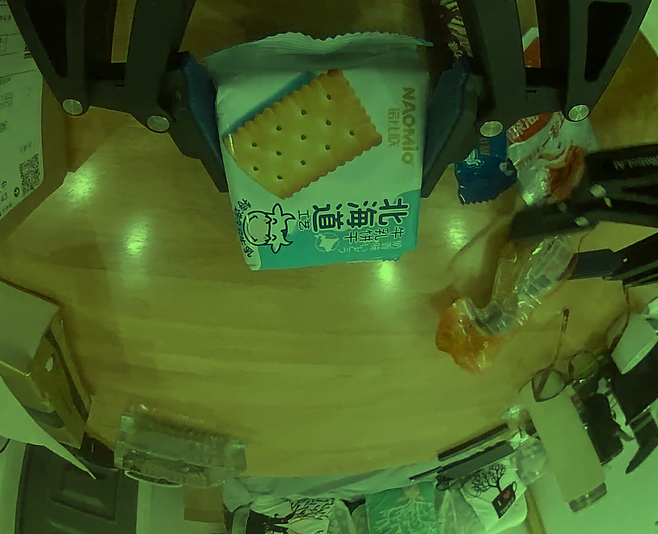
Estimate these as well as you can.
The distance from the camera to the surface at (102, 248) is 145 mm.
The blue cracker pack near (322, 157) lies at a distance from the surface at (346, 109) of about 16 mm.
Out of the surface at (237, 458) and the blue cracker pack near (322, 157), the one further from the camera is the surface at (237, 458).
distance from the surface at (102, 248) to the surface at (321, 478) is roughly 1042 mm
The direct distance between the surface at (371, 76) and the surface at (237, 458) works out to 367 mm.
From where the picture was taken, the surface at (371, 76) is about 78 mm away.
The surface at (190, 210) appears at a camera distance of 141 mm.
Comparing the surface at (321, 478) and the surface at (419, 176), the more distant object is the surface at (321, 478).
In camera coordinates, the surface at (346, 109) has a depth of 83 mm.
